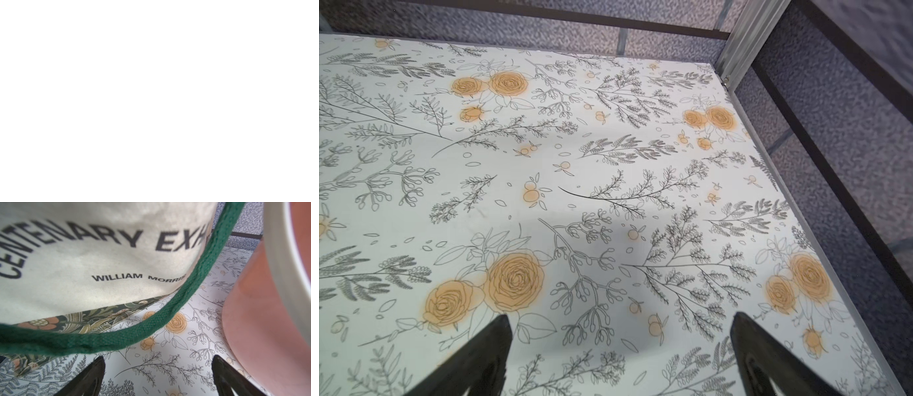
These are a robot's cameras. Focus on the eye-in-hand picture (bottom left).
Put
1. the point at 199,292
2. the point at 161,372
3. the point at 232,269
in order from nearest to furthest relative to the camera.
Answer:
the point at 161,372 → the point at 199,292 → the point at 232,269

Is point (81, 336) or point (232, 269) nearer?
point (81, 336)

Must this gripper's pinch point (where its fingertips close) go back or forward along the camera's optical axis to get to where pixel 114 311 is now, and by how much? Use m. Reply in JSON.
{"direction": "forward", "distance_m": 0.031}

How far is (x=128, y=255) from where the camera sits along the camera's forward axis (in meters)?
0.065

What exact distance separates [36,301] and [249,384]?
0.153m

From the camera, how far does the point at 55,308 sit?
94mm

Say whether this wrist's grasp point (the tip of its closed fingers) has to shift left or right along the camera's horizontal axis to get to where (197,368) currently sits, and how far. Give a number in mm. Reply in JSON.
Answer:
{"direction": "right", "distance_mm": 52}

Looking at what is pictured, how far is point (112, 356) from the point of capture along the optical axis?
151mm

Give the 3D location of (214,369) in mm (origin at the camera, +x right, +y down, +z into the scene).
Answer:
(47, 55, 89)

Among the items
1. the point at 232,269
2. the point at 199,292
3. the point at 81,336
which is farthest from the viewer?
the point at 232,269

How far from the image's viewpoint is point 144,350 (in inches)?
6.17

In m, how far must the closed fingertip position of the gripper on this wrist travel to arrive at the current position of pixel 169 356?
0.065

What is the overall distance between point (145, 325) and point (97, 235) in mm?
71

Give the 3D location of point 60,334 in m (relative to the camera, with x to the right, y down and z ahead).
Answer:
(-0.061, 0.022, 0.068)

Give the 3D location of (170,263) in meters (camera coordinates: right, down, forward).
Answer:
(0.009, -0.021, 0.070)

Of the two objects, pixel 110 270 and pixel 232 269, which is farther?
pixel 232 269

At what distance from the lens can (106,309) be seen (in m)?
0.117

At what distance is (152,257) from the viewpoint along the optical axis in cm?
6.4

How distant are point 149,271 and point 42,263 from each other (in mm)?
64

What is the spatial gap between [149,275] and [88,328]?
117 millimetres

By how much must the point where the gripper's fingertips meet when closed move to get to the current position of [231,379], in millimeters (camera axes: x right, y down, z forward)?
(46, -3, -28)

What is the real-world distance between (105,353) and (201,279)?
0.153 m

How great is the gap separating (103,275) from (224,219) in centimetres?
8.7

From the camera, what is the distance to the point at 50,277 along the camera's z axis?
0.235ft

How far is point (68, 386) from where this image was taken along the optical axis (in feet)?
0.213

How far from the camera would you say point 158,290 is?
4.40 inches
